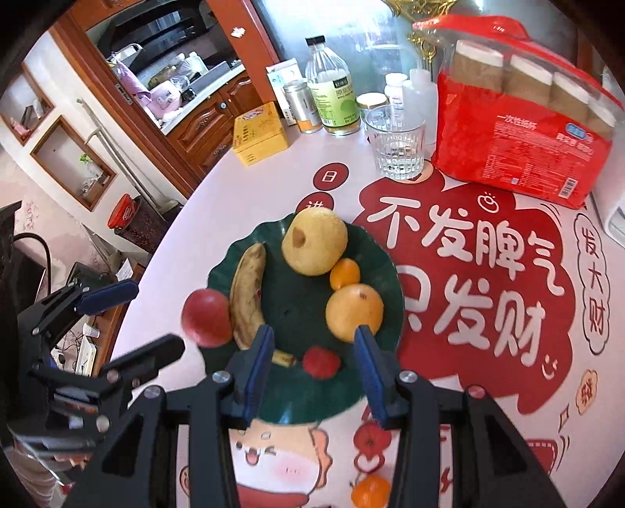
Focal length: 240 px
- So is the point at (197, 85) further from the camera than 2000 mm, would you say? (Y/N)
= N
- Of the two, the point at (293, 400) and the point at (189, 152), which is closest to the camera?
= point at (293, 400)
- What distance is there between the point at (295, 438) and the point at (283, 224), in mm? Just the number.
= 255
